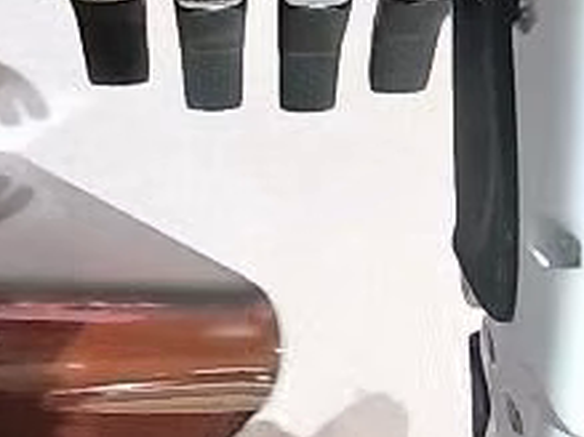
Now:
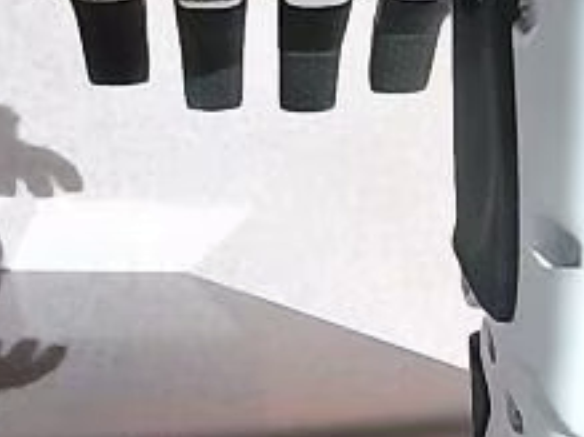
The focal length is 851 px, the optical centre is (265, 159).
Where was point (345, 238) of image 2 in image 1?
[195, 136]
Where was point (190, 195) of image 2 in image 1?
[35, 73]
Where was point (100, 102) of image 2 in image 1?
out of view
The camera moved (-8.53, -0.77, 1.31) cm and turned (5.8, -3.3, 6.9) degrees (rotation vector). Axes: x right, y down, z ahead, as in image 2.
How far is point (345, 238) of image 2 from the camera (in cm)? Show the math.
Match in image 1: (195, 136)
Lens distortion: small
With the camera's turn undone = (195, 136) rotated by (-5.8, 3.3, -6.9) degrees = (247, 228)
Disparity in x = 247 - 345 = -98 px
Pixels from centre = 247 - 265 = -18 px
Depth = (focal length × move right - pixels from centre × move ahead) / disparity = (851 × (-8.53) - (-18) × 1.31) / (-98) = (-7259.03 - (-23.58)) / (-98) = -7235.45 / (-98) = 73.8 cm
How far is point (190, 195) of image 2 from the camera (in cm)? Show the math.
Match in image 1: (35, 73)
Lens distortion: small
With the camera's turn undone = (35, 73) rotated by (-5.8, 3.3, -6.9) degrees = (84, 185)
Disparity in x = 84 - 190 = -106 px
Pixels from centre = 84 - 265 = -181 px
Depth = (focal length × move right - pixels from centre × move ahead) / disparity = (851 × (-8.53) - (-181) × 1.31) / (-106) = (-7259.03 - (-237.11)) / (-106) = -7021.92 / (-106) = 66.2 cm
